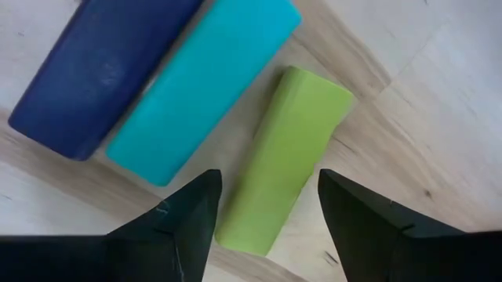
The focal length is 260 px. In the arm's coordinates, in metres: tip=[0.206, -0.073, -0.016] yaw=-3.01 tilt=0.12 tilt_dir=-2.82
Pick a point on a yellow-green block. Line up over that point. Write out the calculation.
Yellow-green block: pixel (286, 157)
Going straight down, the gripper lands at: (274, 183)
Offset right in the picture ≈ 0.002 m
Offset up in the picture ≈ 0.016 m
Picture right, in the arm's axes = (cos(yaw), sin(yaw)) = (cos(-3.01), sin(-3.01)) = (-0.991, -0.131)
Picture up, in the arm's axes = (-sin(yaw), cos(yaw)) = (0.131, -0.991)
Move = offset right × picture right + offset up × picture up = 0.002 × (-0.991, -0.131) + 0.016 × (0.131, -0.991) = (0.000, -0.016) m
Target = tip + move = (0.206, -0.073) + (0.000, -0.016) = (0.206, -0.089) m
Distance to move = √(0.000² + (-0.016)²) = 0.016 m
Already lined up (within 0.02 m)? 0.016 < 0.02, so yes
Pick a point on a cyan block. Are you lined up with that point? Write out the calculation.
Cyan block: pixel (205, 86)
Going straight down, the gripper lands at: (274, 183)
Offset right in the picture ≈ -0.027 m
Offset up in the picture ≈ 0.043 m
Picture right, in the arm's axes = (cos(yaw), sin(yaw)) = (cos(-3.01), sin(-3.01)) = (-0.991, -0.131)
Picture up, in the arm's axes = (-sin(yaw), cos(yaw)) = (0.131, -0.991)
Move = offset right × picture right + offset up × picture up = -0.027 × (-0.991, -0.131) + 0.043 × (0.131, -0.991) = (0.032, -0.039) m
Target = tip + move = (0.206, -0.073) + (0.032, -0.039) = (0.238, -0.112) m
Distance to move = √(0.032² + (-0.039)²) = 0.050 m
Lined up (within 0.02 m)? 0.050 ≥ 0.02, so no
